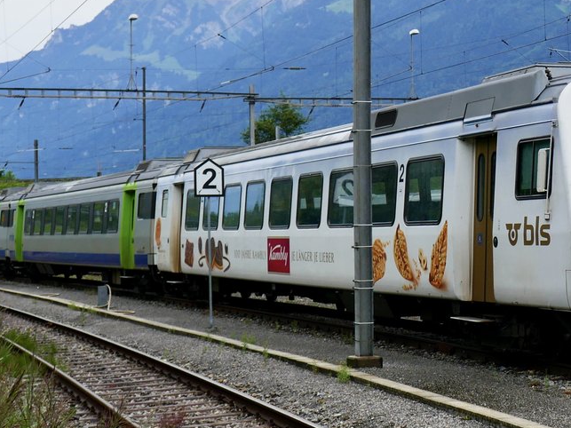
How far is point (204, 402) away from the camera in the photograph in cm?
1103

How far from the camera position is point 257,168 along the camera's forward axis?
20.2 meters

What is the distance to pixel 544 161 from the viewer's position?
37.8 feet

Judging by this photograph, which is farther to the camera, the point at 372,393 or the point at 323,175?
the point at 323,175

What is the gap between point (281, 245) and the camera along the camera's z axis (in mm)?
18828

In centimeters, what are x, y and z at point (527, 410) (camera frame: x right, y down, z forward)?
(204, 165, 966)

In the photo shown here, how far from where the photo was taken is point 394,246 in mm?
14736

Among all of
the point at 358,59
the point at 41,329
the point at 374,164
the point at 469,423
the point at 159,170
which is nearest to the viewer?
the point at 469,423

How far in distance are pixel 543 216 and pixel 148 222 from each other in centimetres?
1640

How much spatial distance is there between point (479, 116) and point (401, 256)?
2.38 meters

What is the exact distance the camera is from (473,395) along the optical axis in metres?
10.5

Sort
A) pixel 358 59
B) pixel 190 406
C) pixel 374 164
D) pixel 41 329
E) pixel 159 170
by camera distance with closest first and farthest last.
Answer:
pixel 190 406, pixel 358 59, pixel 374 164, pixel 41 329, pixel 159 170

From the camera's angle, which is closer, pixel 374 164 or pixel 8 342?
pixel 8 342

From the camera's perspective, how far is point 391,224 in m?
14.9

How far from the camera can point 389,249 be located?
14.9 meters

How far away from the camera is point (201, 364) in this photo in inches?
547

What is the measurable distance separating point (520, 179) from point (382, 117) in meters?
3.98

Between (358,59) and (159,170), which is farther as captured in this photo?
(159,170)

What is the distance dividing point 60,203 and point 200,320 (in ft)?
49.5

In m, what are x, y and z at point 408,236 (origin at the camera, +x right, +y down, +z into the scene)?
(1.54, 0.28, 14.33)

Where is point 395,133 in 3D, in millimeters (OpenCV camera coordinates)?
(1451, -1058, 14999)

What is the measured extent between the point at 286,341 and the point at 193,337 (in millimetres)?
1588

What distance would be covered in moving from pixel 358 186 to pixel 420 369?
2.24m
